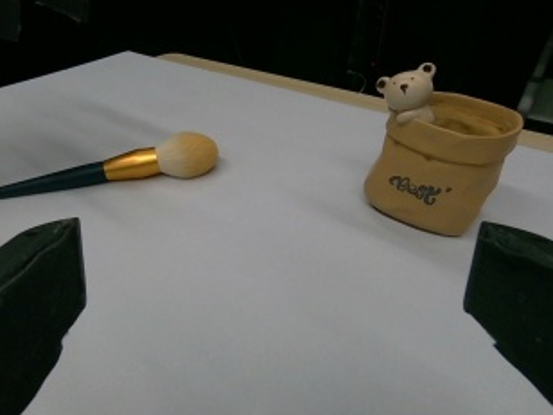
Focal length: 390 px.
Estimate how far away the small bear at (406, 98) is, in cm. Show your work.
Physical span ~ 2.9 cm
Edge pixels: (405, 72), (408, 120)
Span in pixels = sqrt((408 - 405)**2 + (120 - 72)**2) = 48 px
Depth = focal length * physical span / span in pixels = 390 * 2.9 / 48 = 23.6 cm
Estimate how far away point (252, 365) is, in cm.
19.4
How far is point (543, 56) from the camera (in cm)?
126.2
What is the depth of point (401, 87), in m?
0.24
